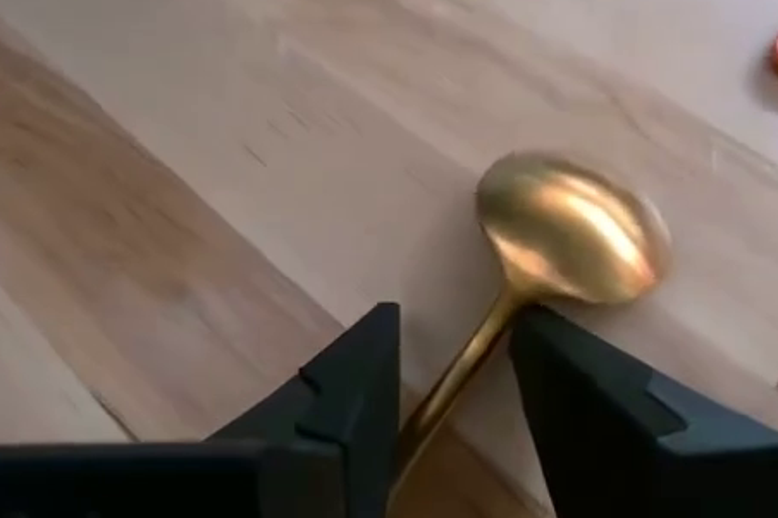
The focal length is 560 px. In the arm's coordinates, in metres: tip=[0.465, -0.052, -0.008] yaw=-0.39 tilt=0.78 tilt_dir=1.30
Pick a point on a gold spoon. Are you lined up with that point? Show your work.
Gold spoon: pixel (558, 255)
Where the gripper would land, going straight down: (469, 324)
Error right in the picture ≈ 0.017 m
Error up in the picture ≈ 0.010 m
Picture right, in the arm's axes = (cos(yaw), sin(yaw)) = (cos(-0.39), sin(-0.39)) = (0.925, -0.380)
Picture up, in the arm's axes = (-sin(yaw), cos(yaw)) = (0.380, 0.925)
Move = error right · picture right + error up · picture up = 0.017 · (0.925, -0.380) + 0.010 · (0.380, 0.925) = (0.020, 0.003) m
Target = tip + move = (0.465, -0.052) + (0.020, 0.003) = (0.485, -0.049) m
Distance to move = √(0.020² + 0.003²) = 0.02022 m
Lined up (within 0.02 m)? 0.02022 ≥ 0.02, so no
